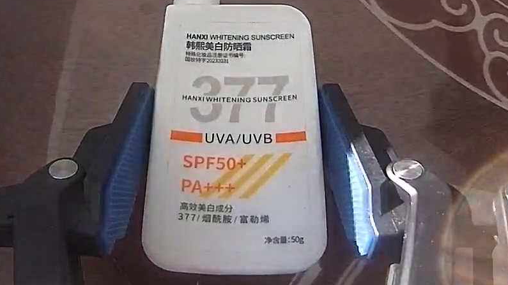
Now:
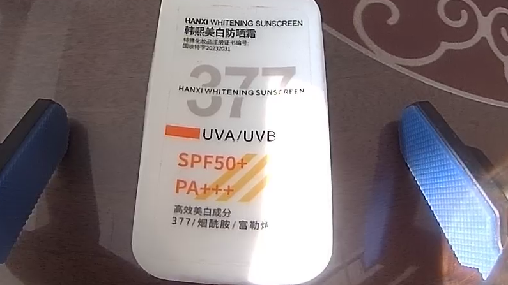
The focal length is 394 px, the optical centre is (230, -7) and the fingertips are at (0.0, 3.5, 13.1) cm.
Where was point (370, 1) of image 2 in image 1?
[493, 56]
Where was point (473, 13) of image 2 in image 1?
out of view
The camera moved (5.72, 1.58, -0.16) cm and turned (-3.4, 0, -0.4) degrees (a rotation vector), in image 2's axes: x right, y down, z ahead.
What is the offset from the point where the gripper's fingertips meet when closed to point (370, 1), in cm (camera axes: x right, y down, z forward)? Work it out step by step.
In image 1: (493, 56)
Lens distortion: too large to triangulate
Depth ≈ 13.9 cm
Right of the camera ≈ 5.2 cm
Down from the camera ≈ 0.3 cm
Offset = (right, down, depth) − fingertips = (5.2, 0.3, 13.9) − (0.0, 3.5, 13.1) = (5.2, -3.2, 0.8) cm
Would the fingertips close on that exact spot? no
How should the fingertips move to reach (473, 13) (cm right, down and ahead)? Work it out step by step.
In image 1: out of view, so can't triangulate
Depth ≈ 13.6 cm
Right of the camera ≈ 9.7 cm
Down from the camera ≈ 0.8 cm
Offset = (right, down, depth) − fingertips = (9.7, 0.8, 13.6) − (0.0, 3.5, 13.1) = (9.7, -2.7, 0.5) cm
Would the fingertips close on that exact spot? no
